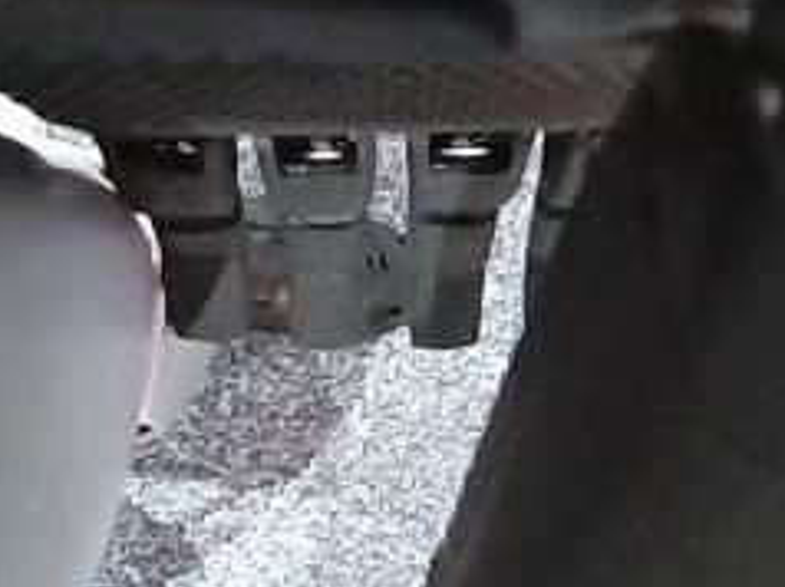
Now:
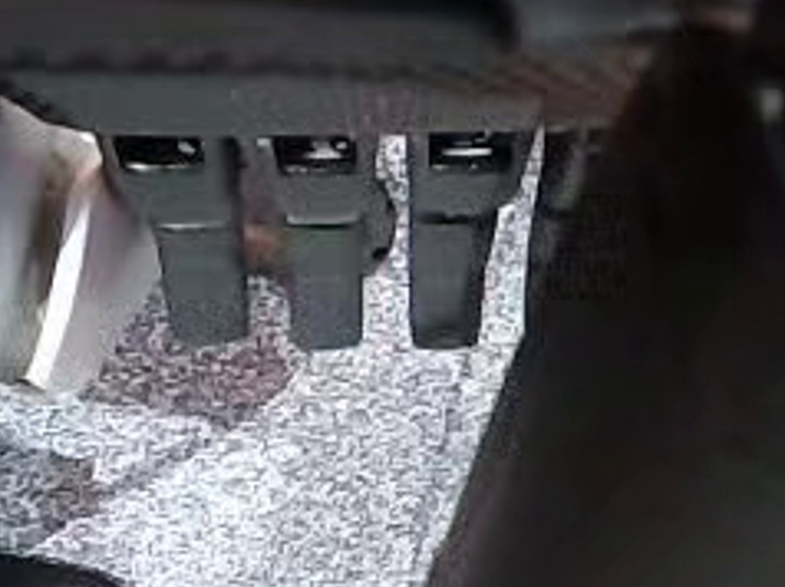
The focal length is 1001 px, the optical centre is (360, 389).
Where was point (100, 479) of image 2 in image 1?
[192, 539]
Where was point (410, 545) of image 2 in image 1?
hidden
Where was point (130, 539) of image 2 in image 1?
out of view
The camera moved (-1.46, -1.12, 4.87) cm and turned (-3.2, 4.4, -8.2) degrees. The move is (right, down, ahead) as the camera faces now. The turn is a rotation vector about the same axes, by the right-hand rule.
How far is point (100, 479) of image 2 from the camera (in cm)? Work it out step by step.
In image 1: (192, 539)
Lens distortion: small
Corrected for the turn = (192, 539) rotated by (3.2, -4.4, 8.2) degrees = (97, 453)
Shift in y = 453 - 479 = -26 px
Pixels from centre = 453 - 389 = 64 px
Depth = (focal length * move down - pixels from centre * move ahead) / shift = (1001 * (-1.12) - 64 * 4.87) / (-26) = (-1121.12 - 311.68) / (-26) = -1432.8 / (-26) = 55.1 cm
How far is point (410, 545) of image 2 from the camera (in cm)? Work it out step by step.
In image 1: hidden, so can't triangulate
Depth ~ 58.6 cm
